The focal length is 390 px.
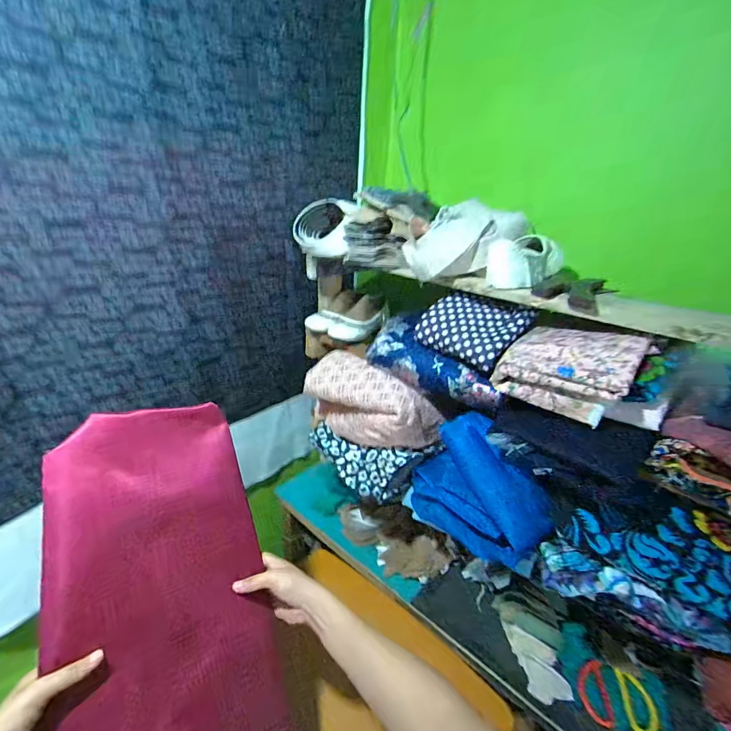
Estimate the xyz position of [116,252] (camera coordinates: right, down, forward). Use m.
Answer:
(-0.458, -0.208, 0.721)

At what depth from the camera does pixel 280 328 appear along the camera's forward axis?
41.70 inches

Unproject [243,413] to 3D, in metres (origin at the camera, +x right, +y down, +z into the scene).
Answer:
(-0.323, 0.128, 1.040)

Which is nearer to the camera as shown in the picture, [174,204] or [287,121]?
[174,204]

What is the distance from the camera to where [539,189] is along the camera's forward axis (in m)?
0.912

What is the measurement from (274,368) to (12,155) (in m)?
0.648

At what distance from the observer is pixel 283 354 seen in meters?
1.084

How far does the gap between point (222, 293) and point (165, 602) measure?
2.086ft

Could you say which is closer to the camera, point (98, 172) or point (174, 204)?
point (98, 172)

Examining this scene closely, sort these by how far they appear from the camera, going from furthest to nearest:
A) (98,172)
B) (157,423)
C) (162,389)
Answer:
1. (162,389)
2. (98,172)
3. (157,423)

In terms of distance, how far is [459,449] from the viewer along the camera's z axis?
67.5cm

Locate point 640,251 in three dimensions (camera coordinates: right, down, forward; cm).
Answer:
(46.0, -19.2, 65.6)

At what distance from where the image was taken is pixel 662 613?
0.546 metres

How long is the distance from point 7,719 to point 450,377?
2.205ft

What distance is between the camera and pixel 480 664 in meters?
0.770

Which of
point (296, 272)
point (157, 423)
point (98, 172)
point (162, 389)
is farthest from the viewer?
point (296, 272)

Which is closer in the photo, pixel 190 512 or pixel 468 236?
pixel 190 512

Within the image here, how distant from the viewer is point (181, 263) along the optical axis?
81.4 centimetres

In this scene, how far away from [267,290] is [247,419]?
0.350 m

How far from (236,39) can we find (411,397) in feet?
2.558

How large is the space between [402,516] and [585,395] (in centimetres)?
63.6

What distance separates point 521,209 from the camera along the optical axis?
3.159 ft

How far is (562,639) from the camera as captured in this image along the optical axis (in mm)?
778
